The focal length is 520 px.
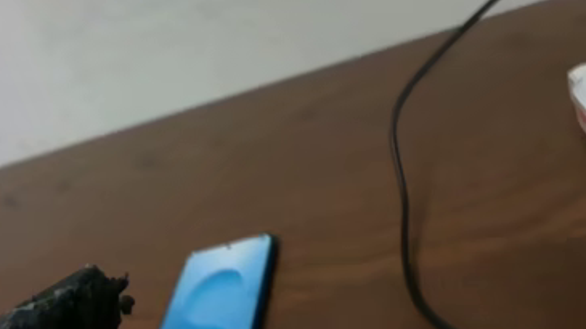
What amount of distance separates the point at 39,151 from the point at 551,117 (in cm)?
64.9

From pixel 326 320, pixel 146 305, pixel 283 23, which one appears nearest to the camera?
pixel 326 320

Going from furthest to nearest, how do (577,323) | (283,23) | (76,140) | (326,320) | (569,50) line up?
(76,140) > (283,23) > (569,50) > (326,320) > (577,323)

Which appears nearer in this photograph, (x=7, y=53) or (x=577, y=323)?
(x=577, y=323)

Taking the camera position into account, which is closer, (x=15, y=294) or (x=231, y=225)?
(x=231, y=225)

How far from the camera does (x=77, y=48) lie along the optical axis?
25.36 inches

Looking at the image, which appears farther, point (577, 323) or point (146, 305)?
point (146, 305)

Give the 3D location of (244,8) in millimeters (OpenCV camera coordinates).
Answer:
(-54, -176, 584)

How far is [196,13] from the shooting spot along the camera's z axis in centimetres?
59.6

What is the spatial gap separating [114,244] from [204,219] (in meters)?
0.09

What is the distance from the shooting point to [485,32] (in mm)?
532

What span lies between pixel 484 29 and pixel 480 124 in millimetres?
177

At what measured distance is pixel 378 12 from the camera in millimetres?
566

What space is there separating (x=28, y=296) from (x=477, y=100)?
42.0 centimetres

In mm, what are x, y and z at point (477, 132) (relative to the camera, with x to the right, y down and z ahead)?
(149, -26, 405)

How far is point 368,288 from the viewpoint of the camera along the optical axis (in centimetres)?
33.2

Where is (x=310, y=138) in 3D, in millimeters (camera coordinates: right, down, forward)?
(18, -25, 502)

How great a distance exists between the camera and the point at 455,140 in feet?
1.34

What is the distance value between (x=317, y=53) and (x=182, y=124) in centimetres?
18.5

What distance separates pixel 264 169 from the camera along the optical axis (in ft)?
1.61

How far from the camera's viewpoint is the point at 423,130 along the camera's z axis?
0.44m

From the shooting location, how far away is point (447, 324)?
0.938ft

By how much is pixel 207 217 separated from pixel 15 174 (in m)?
0.40
